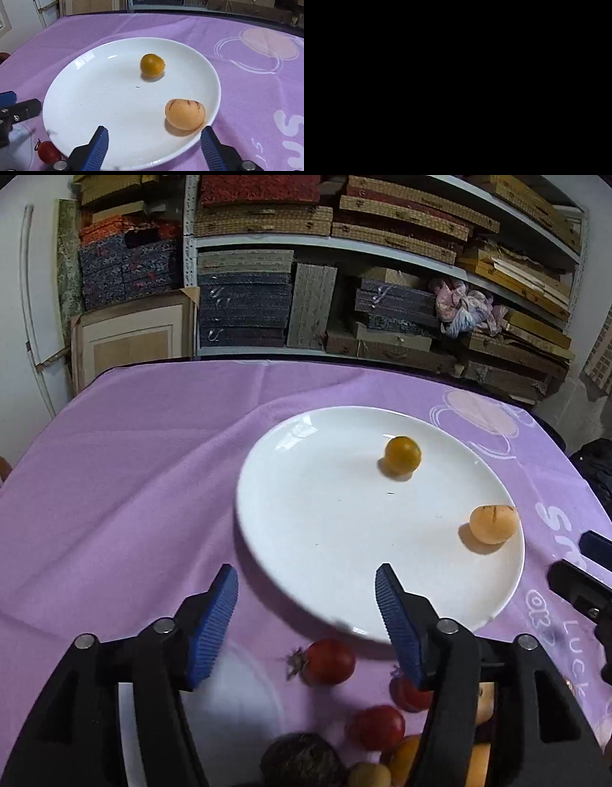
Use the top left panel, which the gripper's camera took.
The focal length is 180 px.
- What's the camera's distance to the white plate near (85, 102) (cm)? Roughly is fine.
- About 27 centimeters from the camera.
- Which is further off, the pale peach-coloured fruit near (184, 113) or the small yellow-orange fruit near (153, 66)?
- Farther: the small yellow-orange fruit
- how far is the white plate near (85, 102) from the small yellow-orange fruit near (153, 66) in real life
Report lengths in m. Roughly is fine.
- Best guess: 0.12 meters.
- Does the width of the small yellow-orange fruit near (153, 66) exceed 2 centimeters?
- yes
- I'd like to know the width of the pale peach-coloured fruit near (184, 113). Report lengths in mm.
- Approximately 45 millimeters.
